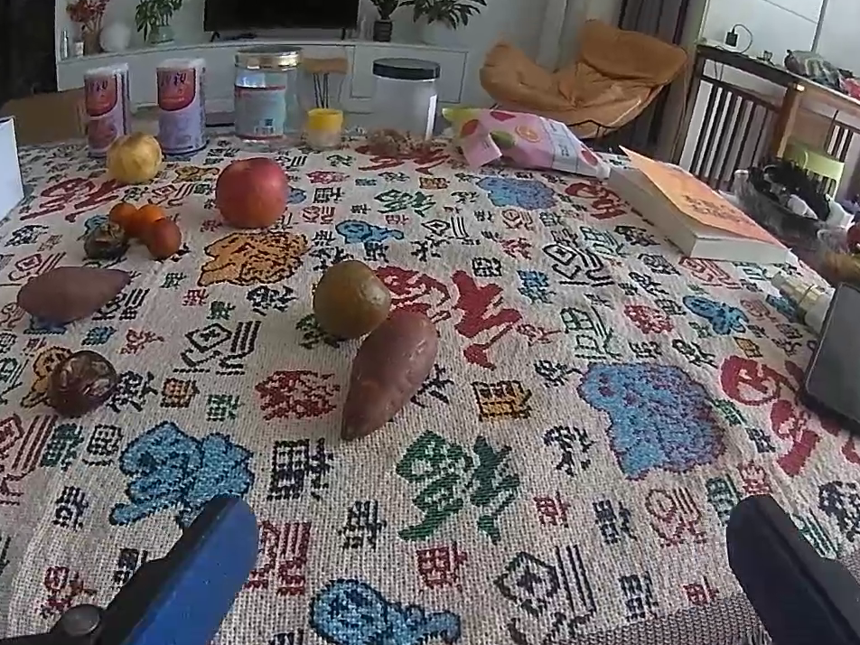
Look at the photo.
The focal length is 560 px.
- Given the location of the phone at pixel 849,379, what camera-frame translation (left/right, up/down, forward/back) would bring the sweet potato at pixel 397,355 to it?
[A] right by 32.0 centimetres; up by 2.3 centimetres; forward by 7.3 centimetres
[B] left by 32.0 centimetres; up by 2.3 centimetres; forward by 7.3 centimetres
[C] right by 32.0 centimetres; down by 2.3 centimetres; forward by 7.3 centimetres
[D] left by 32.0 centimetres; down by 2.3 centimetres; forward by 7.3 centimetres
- [C] right by 32.0 centimetres; down by 2.3 centimetres; forward by 7.3 centimetres
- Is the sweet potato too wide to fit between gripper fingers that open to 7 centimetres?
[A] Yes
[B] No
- [B] No
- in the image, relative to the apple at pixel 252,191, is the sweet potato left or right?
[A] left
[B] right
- [B] right
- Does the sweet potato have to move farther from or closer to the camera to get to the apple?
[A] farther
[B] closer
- [A] farther
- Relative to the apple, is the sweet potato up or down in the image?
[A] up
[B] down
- [B] down
